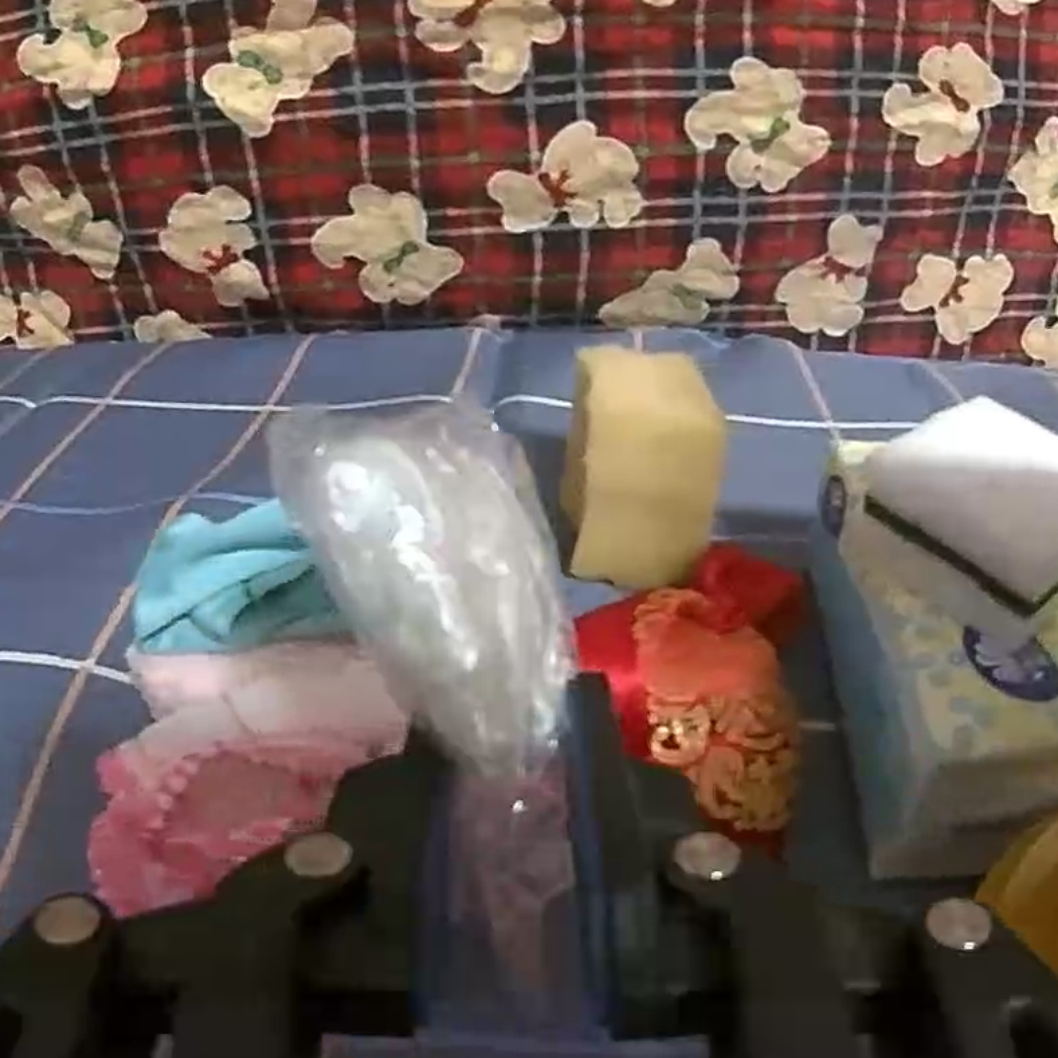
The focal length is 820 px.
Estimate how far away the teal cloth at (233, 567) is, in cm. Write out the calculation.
Real span: about 3.2 cm
Endpoints: (227, 520), (244, 649)
Span in pixels = sqrt((244 - 227)^2 + (649 - 520)^2) = 130 px
Depth = focal length * real span / span in pixels = 820 * 3.2 / 130 = 20.2 cm
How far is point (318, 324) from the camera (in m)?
0.44
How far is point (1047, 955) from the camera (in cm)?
9.8
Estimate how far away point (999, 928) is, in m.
0.06
